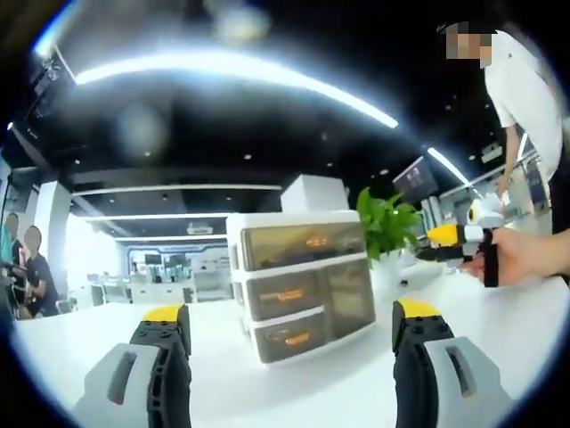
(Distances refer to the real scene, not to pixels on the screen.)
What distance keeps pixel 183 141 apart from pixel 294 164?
1.982 m

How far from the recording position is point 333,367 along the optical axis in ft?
0.592

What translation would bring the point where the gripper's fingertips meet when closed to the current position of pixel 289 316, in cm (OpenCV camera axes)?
(0.4, 8.7, 11.3)

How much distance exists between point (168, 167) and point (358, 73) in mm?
3159

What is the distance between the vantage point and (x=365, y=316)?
0.289 m

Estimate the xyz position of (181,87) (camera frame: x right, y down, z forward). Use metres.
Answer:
(-1.207, -1.445, 1.492)

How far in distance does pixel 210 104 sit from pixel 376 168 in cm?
355.7

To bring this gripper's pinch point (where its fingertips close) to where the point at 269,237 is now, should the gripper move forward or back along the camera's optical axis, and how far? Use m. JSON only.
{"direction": "forward", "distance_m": 0.137}

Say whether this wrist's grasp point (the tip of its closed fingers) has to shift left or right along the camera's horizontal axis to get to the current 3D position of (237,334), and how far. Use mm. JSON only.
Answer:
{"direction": "left", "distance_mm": 113}

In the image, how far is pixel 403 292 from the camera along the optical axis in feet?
1.430

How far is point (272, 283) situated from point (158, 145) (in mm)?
2896

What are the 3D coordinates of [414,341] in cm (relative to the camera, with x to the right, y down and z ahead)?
(5.5, 5.4, 5.5)

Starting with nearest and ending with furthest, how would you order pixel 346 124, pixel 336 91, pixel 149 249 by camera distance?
pixel 336 91 → pixel 346 124 → pixel 149 249

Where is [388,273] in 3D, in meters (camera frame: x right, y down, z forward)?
(0.344, 0.194, 0.567)

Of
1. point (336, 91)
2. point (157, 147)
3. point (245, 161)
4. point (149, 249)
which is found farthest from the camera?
point (149, 249)

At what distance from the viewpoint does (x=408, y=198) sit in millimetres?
1709

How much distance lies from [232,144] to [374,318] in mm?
2861

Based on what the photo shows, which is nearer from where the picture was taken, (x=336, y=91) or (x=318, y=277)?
(x=318, y=277)

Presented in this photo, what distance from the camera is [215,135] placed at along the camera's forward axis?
2.387 meters

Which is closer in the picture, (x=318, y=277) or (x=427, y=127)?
(x=318, y=277)

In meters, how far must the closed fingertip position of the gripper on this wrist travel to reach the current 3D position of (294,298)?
0.139

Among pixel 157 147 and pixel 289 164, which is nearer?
pixel 157 147

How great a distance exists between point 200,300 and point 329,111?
3.137 meters

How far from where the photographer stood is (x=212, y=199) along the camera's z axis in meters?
3.999

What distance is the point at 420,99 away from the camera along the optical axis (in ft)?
6.748

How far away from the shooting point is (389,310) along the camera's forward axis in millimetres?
340

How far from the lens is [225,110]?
2025 millimetres
